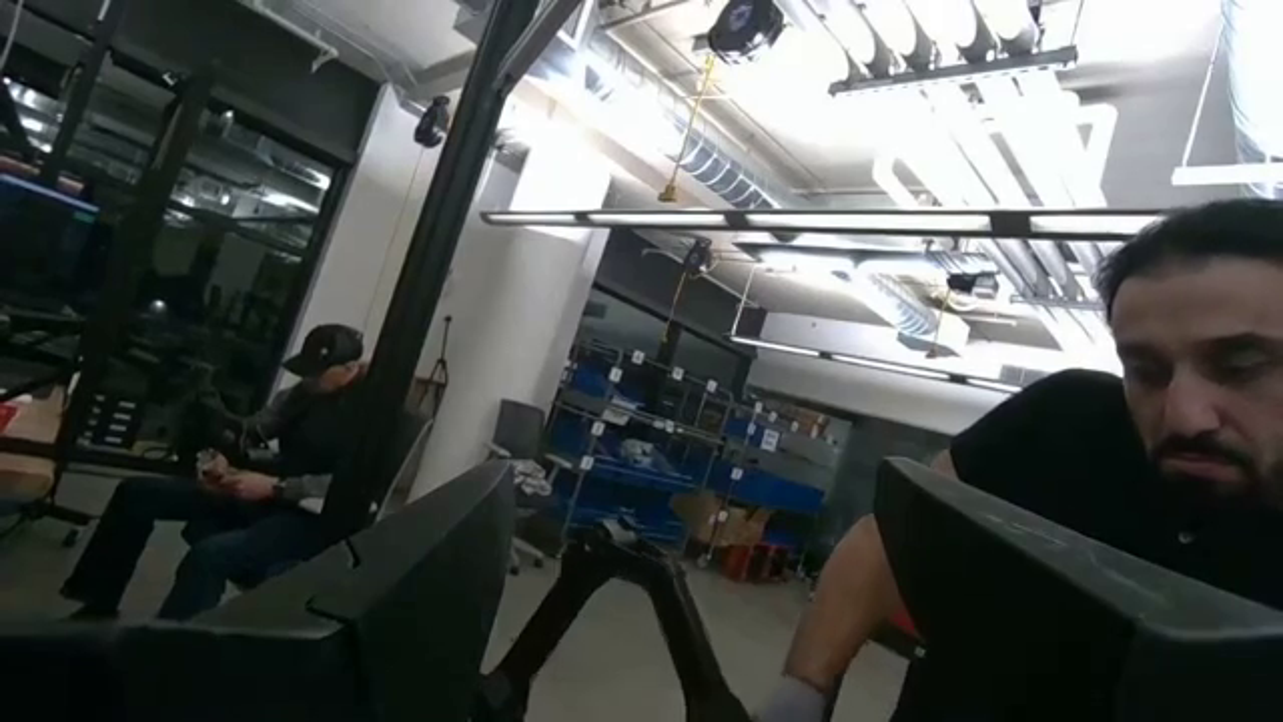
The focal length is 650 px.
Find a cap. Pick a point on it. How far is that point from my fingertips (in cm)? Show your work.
Where the fingertips would meet: at (706, 480), depth ≈ 11.0 cm
Cap: at (331, 343), depth ≈ 236.9 cm
Forward = object depth - fingertip depth = 236.9 - 11.0 = 225.9 cm
Right of the fingertips ≈ -116.1 cm
Down from the fingertips ≈ -10.4 cm
Total distance = sqrt(forward^2 + right^2 + down^2) = sqrt(225.9^2 + (-116.1)^2 + (-10.4)^2) = 254.2 cm
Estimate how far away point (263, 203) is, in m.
4.515
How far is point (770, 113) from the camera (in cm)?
330.9
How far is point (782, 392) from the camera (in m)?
5.733
